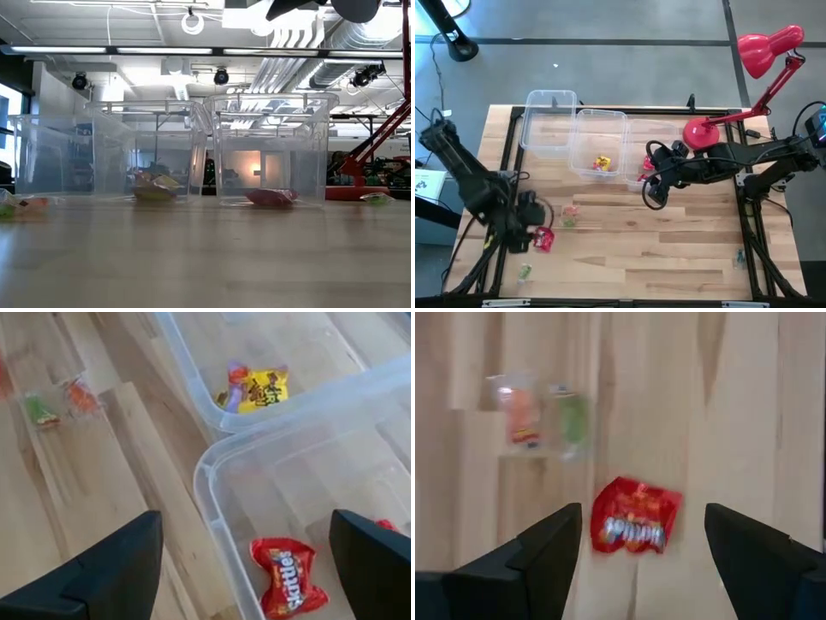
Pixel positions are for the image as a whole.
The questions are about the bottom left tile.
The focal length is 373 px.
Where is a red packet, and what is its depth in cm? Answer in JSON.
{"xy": [287, 576], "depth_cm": 34.4}
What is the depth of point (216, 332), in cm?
48.5
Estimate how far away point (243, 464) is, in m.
0.41
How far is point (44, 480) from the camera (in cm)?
40.7
